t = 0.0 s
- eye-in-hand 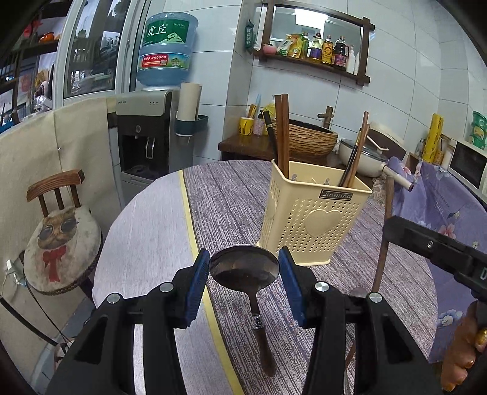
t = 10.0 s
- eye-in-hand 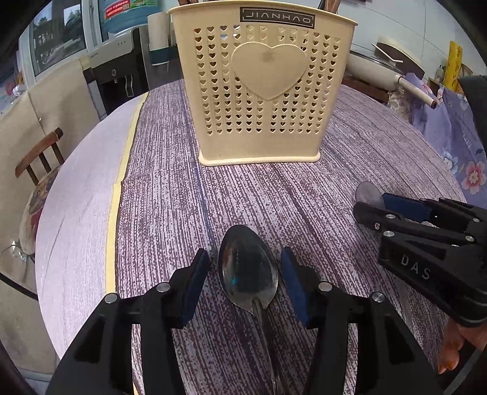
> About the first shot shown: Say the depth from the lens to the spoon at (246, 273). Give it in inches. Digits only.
4.4
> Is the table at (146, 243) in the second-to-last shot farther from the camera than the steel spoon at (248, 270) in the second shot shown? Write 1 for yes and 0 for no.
1
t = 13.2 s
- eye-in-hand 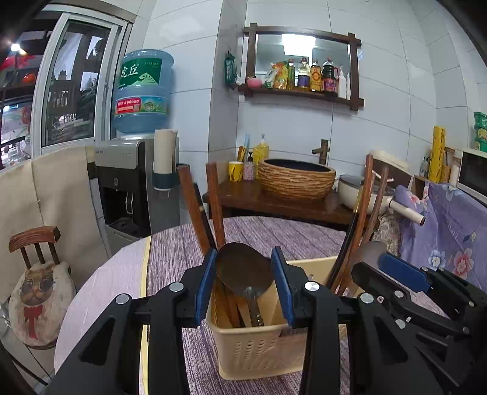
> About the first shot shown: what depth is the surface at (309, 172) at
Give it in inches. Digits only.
10.5
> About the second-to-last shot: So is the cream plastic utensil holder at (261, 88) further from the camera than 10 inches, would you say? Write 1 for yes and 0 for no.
0
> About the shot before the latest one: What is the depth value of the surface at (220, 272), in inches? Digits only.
4.3
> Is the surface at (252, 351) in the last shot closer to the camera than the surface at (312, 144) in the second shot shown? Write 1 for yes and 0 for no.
1
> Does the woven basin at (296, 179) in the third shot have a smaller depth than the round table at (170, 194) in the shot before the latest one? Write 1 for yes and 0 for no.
0
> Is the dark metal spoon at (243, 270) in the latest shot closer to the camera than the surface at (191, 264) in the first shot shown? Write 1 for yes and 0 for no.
1
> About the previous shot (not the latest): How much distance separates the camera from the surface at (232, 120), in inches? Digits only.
6.0
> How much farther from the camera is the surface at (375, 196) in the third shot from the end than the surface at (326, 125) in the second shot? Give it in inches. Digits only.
24.1
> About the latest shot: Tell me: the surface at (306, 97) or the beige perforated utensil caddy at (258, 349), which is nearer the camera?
beige perforated utensil caddy at (258, 349)
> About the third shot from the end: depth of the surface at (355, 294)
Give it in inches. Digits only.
9.6
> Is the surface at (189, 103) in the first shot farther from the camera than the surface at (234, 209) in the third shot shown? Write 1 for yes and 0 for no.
0
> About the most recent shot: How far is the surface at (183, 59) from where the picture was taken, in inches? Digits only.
26.3
